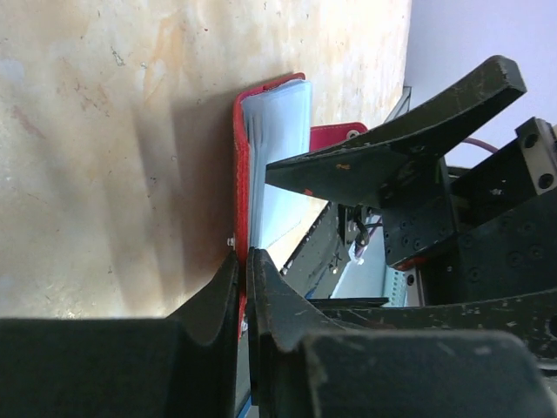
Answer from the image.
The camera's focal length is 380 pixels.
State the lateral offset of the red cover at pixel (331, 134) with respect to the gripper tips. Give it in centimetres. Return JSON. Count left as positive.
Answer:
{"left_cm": -6.0}
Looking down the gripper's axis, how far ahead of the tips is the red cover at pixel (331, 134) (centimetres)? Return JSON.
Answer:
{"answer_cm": 13.9}
